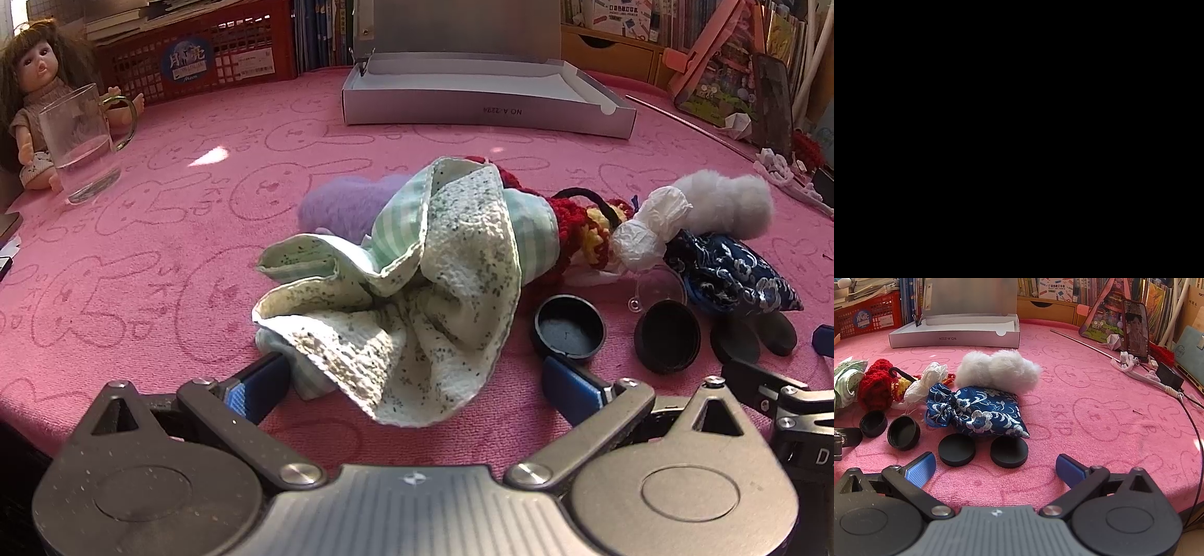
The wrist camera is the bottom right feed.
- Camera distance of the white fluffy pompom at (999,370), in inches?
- It's 7.1 in away.
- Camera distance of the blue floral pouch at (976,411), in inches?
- It's 6.3 in away.
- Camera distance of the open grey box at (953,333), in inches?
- It's 14.1 in away.
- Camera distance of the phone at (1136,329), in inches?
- It's 13.8 in away.
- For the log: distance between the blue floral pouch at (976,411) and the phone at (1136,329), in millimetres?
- Close to 460 mm.
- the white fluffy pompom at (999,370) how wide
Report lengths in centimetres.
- It's about 3.9 cm across.
